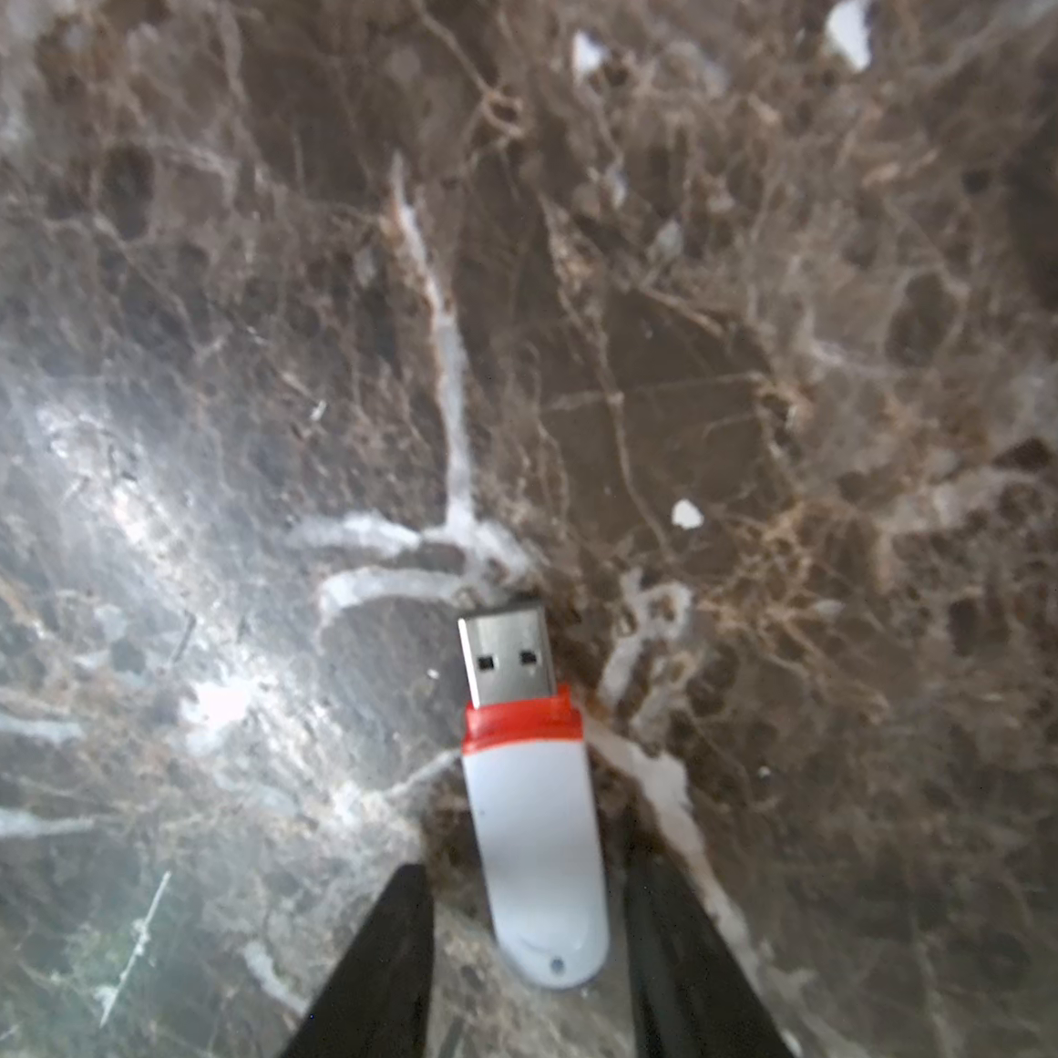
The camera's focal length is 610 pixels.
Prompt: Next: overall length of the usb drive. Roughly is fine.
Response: around 56 millimetres

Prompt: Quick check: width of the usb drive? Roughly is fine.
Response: around 18 millimetres

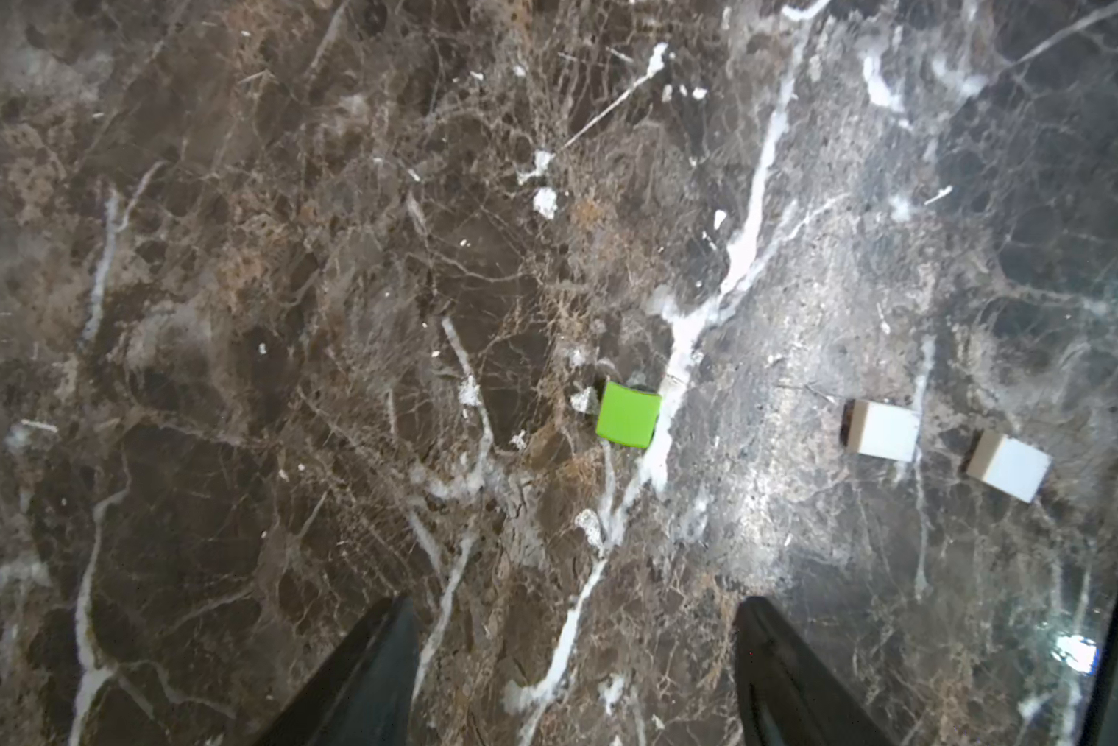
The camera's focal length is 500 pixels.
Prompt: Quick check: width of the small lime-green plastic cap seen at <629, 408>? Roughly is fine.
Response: around 18 millimetres

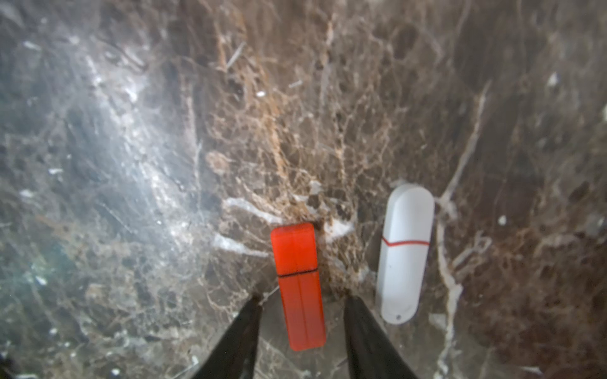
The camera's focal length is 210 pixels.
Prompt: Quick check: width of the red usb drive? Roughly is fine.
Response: around 16 millimetres

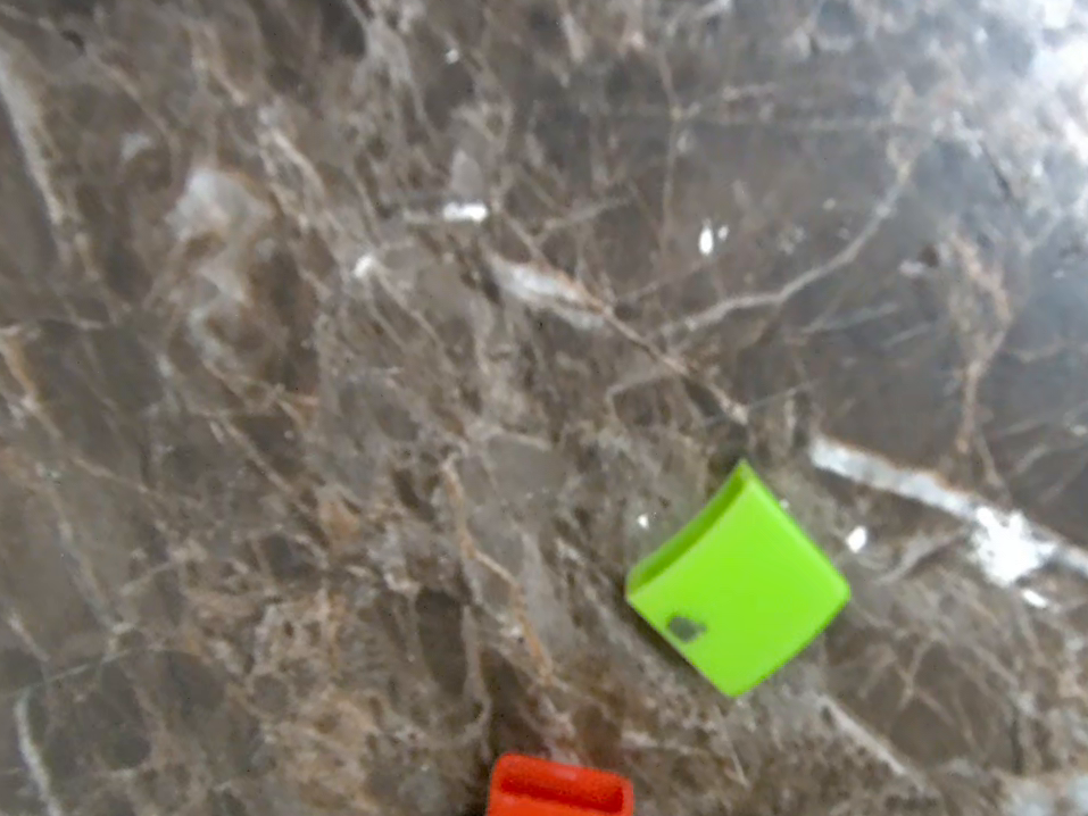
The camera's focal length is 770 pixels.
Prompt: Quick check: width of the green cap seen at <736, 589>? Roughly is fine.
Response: around 18 millimetres

